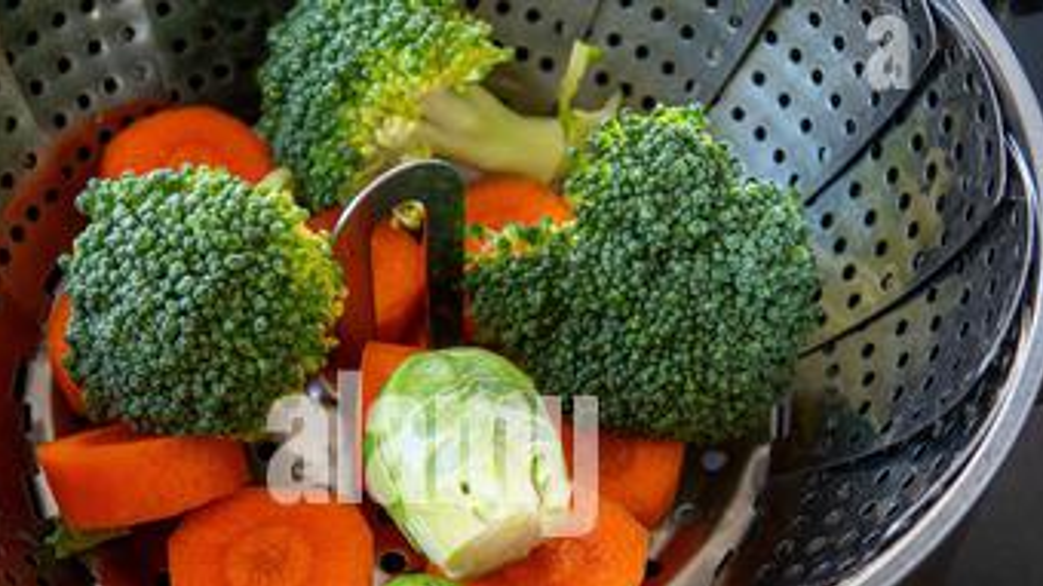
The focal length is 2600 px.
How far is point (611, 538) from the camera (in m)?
0.464
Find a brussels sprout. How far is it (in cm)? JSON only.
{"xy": [467, 461], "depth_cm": 44.9}
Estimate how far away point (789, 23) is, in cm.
49.5
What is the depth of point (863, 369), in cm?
48.4
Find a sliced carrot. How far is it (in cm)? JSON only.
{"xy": [139, 477], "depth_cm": 46.2}
